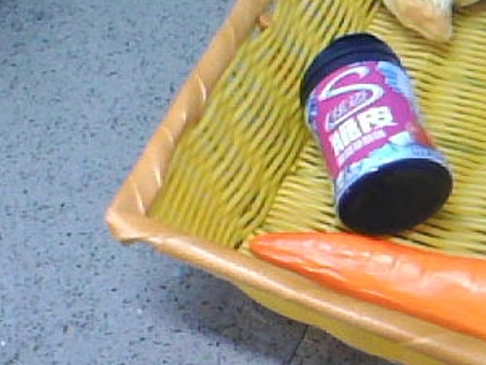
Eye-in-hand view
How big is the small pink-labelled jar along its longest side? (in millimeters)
87 mm
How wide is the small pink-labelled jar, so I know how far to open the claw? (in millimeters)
41 mm
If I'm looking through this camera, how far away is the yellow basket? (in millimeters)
323 mm
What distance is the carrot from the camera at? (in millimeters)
293 mm
